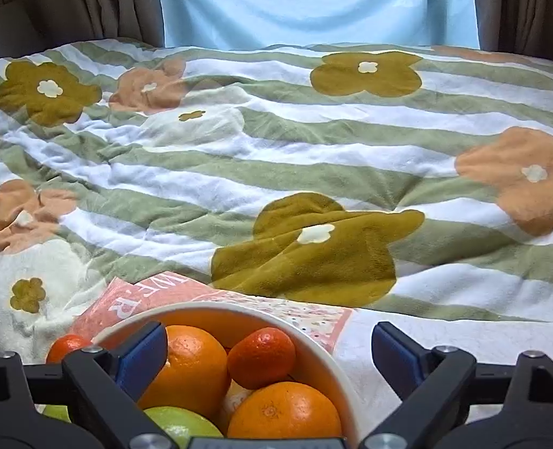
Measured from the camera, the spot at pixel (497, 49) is 109.3 cm away.
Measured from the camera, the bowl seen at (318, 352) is 21.3 cm away.
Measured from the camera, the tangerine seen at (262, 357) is 20.5 cm away.
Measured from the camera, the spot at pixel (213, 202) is 67.7 cm away.
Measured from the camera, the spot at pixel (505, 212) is 53.7 cm away.
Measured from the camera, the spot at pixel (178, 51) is 111.6 cm away.
